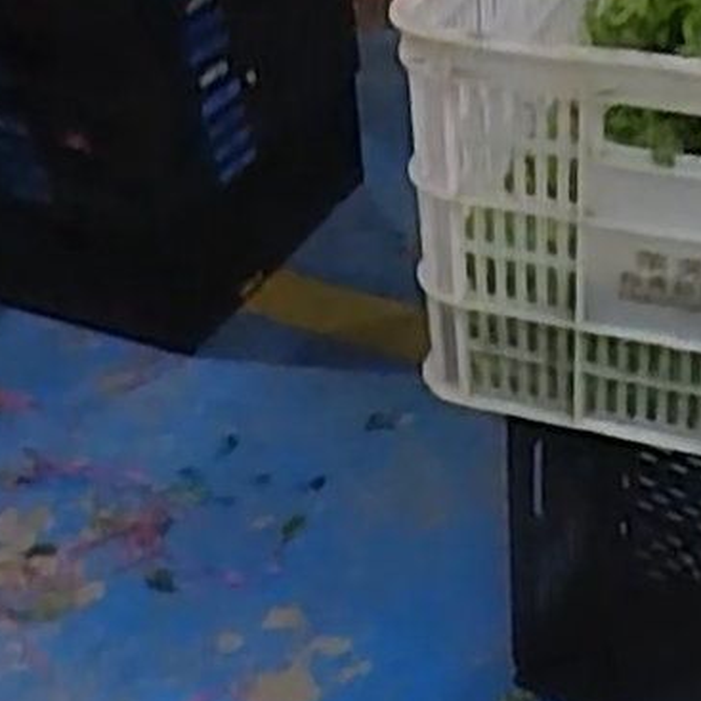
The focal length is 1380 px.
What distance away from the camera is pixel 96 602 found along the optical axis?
70.93 inches

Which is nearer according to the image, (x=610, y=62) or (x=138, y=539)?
(x=610, y=62)

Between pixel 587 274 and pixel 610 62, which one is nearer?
pixel 610 62

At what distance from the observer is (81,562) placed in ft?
6.17

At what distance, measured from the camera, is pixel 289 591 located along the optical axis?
5.691 ft

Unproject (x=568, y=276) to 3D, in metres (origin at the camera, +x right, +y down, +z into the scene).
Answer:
(0.156, -0.053, 0.979)

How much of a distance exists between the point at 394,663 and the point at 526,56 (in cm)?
95.9

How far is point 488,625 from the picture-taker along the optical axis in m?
1.69

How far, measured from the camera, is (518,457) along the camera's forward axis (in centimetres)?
160.0

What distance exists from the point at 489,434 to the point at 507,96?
119.0 cm

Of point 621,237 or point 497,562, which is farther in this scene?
point 497,562

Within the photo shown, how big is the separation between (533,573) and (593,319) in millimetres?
743

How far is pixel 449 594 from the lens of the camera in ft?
5.66

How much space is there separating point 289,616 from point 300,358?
1.900 ft

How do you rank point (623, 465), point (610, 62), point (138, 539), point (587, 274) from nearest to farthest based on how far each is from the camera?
point (610, 62) < point (587, 274) < point (623, 465) < point (138, 539)

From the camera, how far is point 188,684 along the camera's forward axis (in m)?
1.69

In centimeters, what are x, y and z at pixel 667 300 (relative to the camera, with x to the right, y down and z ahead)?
(22.2, -3.5, 95.3)

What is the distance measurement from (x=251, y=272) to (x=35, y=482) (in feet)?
2.00

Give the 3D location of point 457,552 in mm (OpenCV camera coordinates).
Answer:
(141, 267, 1804)

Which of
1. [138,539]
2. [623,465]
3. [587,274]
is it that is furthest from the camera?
[138,539]

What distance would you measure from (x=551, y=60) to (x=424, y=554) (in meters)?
1.02

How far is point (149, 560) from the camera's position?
1.85 metres

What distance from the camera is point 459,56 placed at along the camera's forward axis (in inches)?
36.22
